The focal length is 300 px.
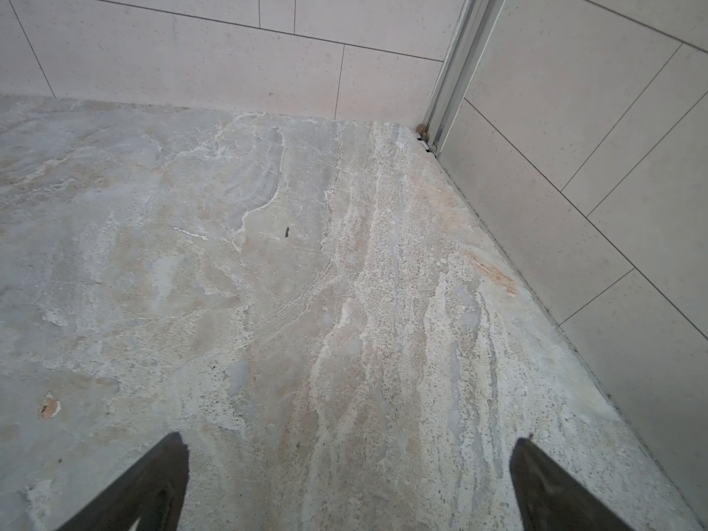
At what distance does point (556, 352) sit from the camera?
0.772 ft

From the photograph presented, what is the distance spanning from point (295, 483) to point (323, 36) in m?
0.40

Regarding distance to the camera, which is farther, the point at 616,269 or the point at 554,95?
the point at 554,95

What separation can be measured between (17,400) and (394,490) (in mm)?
197

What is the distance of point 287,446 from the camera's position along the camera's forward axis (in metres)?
0.16

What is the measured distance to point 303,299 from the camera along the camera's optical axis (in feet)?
0.72

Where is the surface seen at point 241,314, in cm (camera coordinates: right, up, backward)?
(-7.5, -3.2, -20.3)

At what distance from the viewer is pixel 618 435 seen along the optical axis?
19.9cm

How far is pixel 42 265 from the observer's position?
201 mm

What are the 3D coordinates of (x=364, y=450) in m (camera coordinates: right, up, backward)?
(0.006, -0.097, -0.163)

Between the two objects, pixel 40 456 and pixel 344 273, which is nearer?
pixel 40 456

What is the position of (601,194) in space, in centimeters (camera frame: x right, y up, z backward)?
(22.0, 5.8, -26.1)

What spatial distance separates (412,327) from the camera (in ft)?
0.72

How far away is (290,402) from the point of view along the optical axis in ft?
0.57

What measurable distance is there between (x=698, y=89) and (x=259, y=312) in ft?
1.11

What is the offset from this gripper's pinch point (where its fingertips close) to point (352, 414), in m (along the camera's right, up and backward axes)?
(-0.002, -0.029, -0.082)

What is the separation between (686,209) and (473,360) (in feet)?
0.61

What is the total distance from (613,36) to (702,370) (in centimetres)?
25.5

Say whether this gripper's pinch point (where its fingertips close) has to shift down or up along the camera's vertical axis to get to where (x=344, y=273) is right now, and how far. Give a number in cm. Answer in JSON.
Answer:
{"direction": "up", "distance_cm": 4.7}

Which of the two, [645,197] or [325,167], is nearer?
[645,197]

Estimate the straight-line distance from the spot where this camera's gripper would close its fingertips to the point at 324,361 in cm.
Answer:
10.1

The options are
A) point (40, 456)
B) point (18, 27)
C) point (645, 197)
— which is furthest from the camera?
point (18, 27)

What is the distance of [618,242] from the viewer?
249 millimetres

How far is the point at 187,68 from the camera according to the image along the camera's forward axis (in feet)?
1.13

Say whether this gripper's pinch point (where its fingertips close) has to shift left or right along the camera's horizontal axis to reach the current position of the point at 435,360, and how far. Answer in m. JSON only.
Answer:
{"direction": "right", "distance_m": 0.056}

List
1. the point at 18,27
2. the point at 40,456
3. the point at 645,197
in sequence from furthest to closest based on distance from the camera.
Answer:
the point at 18,27 > the point at 645,197 > the point at 40,456

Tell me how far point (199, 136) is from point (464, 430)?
0.35m
